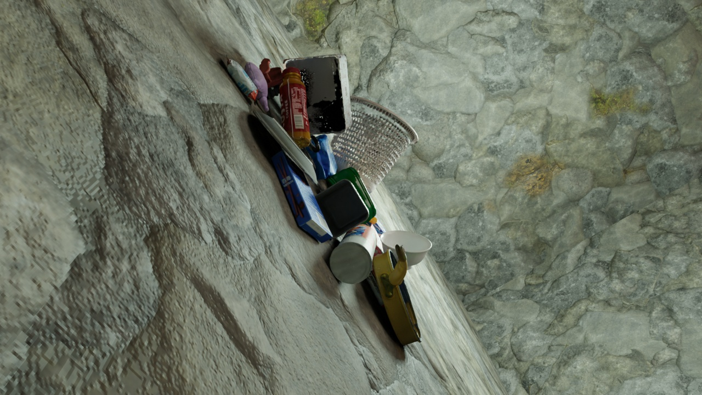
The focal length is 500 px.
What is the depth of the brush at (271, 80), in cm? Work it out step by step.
Edges: (265, 58), (275, 95)
True size parallel to the image plane ≈ 9.0 cm
Size in pixels = √((275 - 265)² + (95 - 58)²) = 38 px
Distance from the camera = focal length · true size / size in pixels = 500 · 9.0 / 38 = 118.4 cm
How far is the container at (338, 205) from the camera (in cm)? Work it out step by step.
Edges: (327, 187), (351, 229)
True size parallel to the image plane ≈ 9.5 cm
Size in pixels = √((351 - 327)² + (229 - 187)²) = 48 px
Distance from the camera = focal length · true size / size in pixels = 500 · 9.5 / 48 = 99.0 cm
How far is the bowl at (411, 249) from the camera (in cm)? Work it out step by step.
Edges: (384, 232), (422, 260)
True size parallel to the image plane ≈ 10.8 cm
Size in pixels = √((422 - 384)² + (260 - 232)²) = 47 px
Distance from the camera = focal length · true size / size in pixels = 500 · 10.8 / 47 = 114.9 cm
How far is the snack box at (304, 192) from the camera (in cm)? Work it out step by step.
Edges: (280, 151), (321, 242)
True size parallel to the image plane ≈ 17.4 cm
Size in pixels = √((321 - 280)² + (242 - 151)²) = 100 px
Distance from the camera = focal length · true size / size in pixels = 500 · 17.4 / 100 = 87.0 cm
